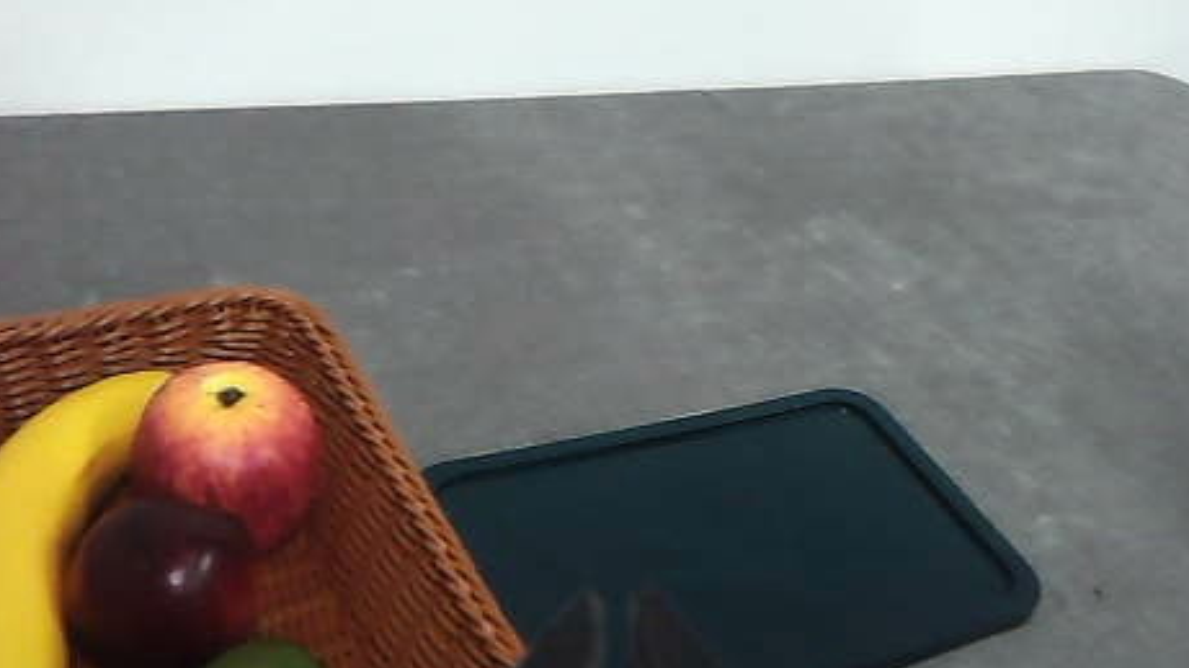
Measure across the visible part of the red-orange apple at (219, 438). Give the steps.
Real size ≈ 7.1 cm
Opposite edges: (147, 406), (321, 484)
Size in pixels = √((321 − 147)² + (484 − 406)²) = 191 px
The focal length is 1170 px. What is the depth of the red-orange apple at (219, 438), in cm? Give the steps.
Distance = focal length × real size / size in pixels = 1170 × 7.1 / 191 = 43.5 cm
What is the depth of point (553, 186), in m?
0.787
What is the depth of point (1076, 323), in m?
0.767
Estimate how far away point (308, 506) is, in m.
0.467
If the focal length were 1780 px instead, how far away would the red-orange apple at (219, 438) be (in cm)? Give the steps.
Distance = focal length × real size / size in pixels = 1780 × 7.1 / 191 = 66.2 cm
